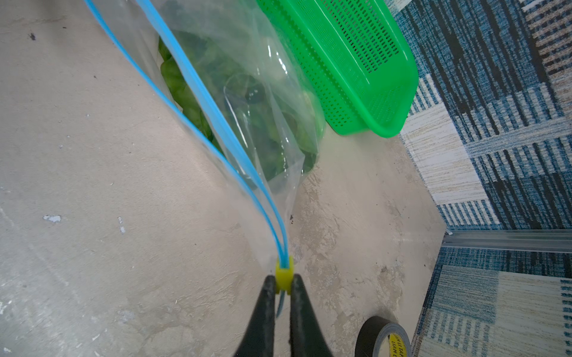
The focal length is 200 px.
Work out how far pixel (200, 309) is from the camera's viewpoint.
Close to 226 millimetres.

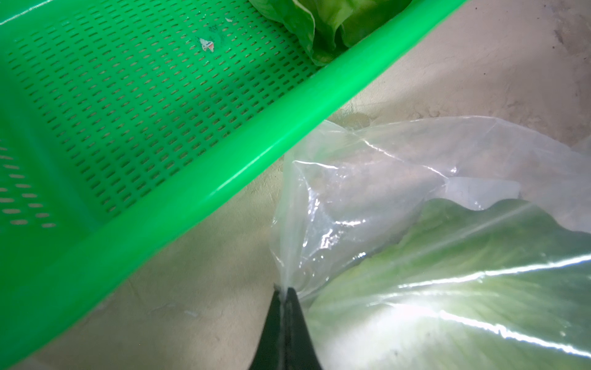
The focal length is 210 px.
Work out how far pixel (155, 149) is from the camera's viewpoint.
Close to 151 millimetres.

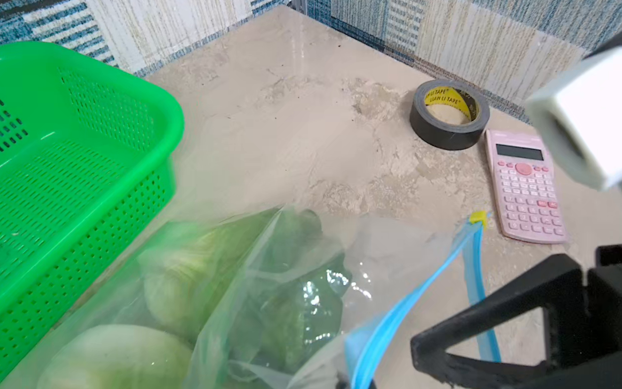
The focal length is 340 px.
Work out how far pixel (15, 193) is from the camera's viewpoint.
Close to 409 millimetres.

